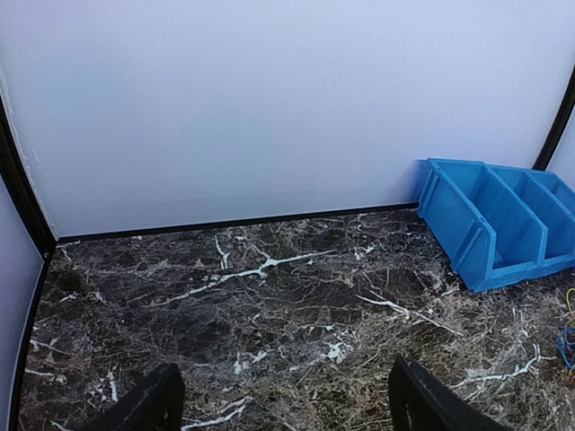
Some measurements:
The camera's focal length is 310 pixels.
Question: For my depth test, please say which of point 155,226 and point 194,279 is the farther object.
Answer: point 155,226

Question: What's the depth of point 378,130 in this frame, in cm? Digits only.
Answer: 48.4

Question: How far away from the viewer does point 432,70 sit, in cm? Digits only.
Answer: 43.0

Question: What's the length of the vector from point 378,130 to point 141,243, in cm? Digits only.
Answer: 42.7

